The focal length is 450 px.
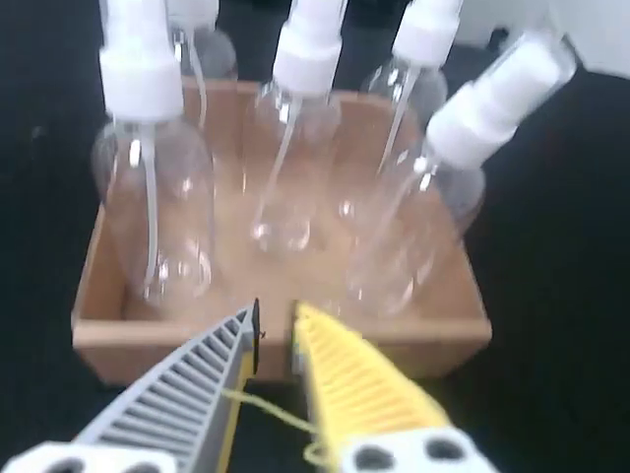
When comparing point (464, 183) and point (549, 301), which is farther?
point (549, 301)

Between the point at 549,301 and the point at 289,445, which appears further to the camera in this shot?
the point at 549,301

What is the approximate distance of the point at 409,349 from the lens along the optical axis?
19.7 cm

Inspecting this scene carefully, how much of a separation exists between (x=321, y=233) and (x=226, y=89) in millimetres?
102

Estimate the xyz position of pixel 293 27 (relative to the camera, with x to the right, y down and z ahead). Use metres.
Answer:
(-0.004, -0.067, 0.147)

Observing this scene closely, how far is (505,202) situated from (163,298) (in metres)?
0.247

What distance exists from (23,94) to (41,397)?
0.761ft

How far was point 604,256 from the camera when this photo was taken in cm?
30.9

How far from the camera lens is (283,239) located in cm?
25.9

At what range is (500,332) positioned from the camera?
257mm

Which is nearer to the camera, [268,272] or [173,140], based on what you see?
[173,140]

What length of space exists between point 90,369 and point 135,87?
0.141m

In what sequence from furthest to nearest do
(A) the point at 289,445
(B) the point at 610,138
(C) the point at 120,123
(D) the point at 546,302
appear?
(B) the point at 610,138
(D) the point at 546,302
(A) the point at 289,445
(C) the point at 120,123

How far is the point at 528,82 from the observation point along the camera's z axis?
0.393ft

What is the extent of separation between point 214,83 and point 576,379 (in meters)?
0.244

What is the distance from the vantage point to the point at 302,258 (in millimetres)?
262

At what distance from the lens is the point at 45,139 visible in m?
0.301

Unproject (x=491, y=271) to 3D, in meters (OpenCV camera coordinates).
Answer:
(0.118, 0.025, 0.285)

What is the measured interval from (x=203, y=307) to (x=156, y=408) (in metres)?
0.152

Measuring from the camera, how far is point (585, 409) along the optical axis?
0.768 ft

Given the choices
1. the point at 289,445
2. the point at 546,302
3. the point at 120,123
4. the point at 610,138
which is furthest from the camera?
the point at 610,138

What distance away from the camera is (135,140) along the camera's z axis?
0.148 m

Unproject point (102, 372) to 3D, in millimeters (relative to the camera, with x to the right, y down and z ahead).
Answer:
(-87, 61, 194)
